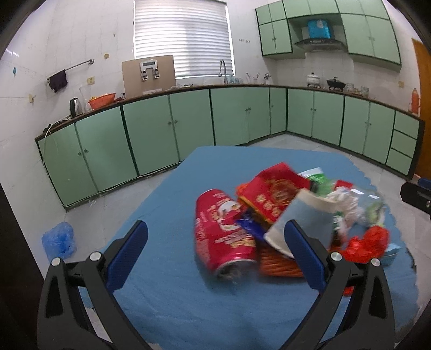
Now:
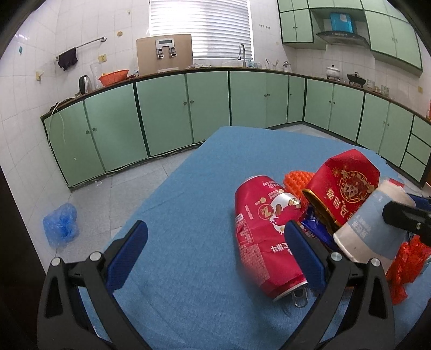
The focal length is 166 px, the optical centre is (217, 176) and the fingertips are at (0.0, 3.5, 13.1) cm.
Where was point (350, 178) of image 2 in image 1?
[280, 185]
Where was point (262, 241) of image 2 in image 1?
[210, 237]
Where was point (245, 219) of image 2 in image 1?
[201, 222]
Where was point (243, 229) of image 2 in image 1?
[199, 229]
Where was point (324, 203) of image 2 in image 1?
[254, 206]
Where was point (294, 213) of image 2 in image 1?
[234, 215]
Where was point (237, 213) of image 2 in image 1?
[196, 218]
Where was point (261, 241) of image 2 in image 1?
[210, 236]
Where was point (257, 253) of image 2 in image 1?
[207, 245]
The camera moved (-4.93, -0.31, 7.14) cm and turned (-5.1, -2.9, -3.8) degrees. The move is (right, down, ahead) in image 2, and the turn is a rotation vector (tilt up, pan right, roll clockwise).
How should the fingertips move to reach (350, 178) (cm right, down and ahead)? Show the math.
In image 1: (280, 185)
Lens distortion: too large to triangulate
Depth ≈ 13.3 cm
Right of the camera ≈ 14.1 cm
Down from the camera ≈ 0.1 cm
Offset = (right, down, depth) - fingertips = (14.1, 0.1, 13.3) - (0.0, 3.5, 13.1) = (14.1, -3.4, 0.2) cm
If I closed now, would that point be between the fingertips? no
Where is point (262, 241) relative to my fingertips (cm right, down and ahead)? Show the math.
In image 1: (210, 237)
Lens distortion: too large to triangulate
Depth ≈ 15.5 cm
Right of the camera ≈ 4.6 cm
Down from the camera ≈ 6.6 cm
Offset = (right, down, depth) - fingertips = (4.6, 6.6, 15.5) - (0.0, 3.5, 13.1) = (4.6, 3.1, 2.4) cm
If I closed now, would that point be between the fingertips? no
